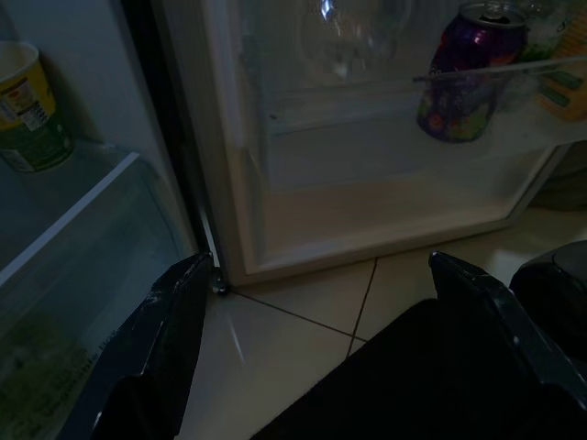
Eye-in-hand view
<question>Range to the floor seen at column 303, row 321 (millimetres)? Answer in a sentence.</question>
<answer>Looking through the camera, the floor seen at column 303, row 321 is about 604 mm away.</answer>
<question>Is the surface at column 77, row 239 further away from the camera than the surface at column 225, row 25? True or false?</question>
<answer>True.</answer>
<question>I'm wondering how far the floor seen at column 303, row 321 is from the surface at column 77, row 239. [millimetres] Answer in a sentence.</question>
<answer>The distance of the surface at column 77, row 239 from the floor seen at column 303, row 321 is about 365 mm.</answer>
<question>Straight-line distance, the surface at column 83, row 394 to the surface at column 225, row 25 (millimetres)? Answer in a sentence.</question>
<answer>The surface at column 83, row 394 and the surface at column 225, row 25 sit about 283 mm from each other.</answer>
<question>Taking 160 mm as the threshold, is the surface at column 65, row 100 beyond it from the camera? True or false?</question>
<answer>True.</answer>
